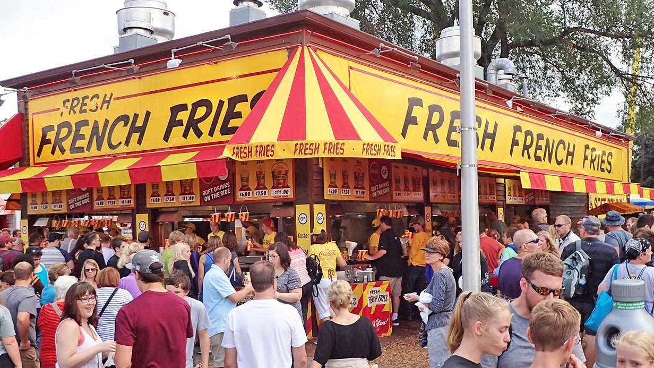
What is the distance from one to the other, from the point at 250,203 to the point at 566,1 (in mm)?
18341

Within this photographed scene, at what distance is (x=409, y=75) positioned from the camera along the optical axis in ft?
37.6

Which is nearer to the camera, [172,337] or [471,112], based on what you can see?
[172,337]

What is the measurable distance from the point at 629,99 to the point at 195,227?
20.6m

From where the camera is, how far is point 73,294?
4.70 meters

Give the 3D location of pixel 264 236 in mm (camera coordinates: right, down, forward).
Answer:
(-1109, 928, 10480)

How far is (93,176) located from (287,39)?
14.3ft

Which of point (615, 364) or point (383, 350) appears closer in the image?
point (615, 364)

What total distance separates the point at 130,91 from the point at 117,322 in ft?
27.6

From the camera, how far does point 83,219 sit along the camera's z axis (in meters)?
13.2

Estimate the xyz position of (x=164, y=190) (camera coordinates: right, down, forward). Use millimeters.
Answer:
(-3182, 138, 11665)

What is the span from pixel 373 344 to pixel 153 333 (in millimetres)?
1705

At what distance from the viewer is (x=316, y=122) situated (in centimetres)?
860

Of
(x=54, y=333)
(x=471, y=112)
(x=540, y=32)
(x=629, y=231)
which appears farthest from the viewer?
(x=540, y=32)

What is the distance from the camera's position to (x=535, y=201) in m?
18.8

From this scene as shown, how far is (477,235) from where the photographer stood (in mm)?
7178

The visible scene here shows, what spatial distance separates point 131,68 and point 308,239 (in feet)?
17.0

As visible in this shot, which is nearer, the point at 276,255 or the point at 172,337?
the point at 172,337

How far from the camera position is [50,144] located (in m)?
13.1

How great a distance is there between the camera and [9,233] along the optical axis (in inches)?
604

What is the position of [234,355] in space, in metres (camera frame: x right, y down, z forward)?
(-0.68, 1.26, 4.34)

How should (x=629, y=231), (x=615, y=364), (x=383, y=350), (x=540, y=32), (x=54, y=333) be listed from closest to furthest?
(x=615, y=364)
(x=54, y=333)
(x=383, y=350)
(x=629, y=231)
(x=540, y=32)

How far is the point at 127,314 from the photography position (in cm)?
409
